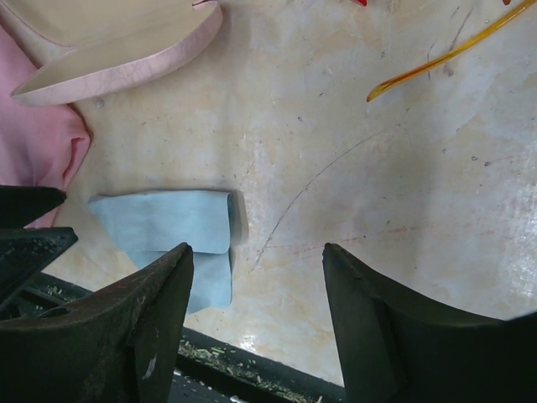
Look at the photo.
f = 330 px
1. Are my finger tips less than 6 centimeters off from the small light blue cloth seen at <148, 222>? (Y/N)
N
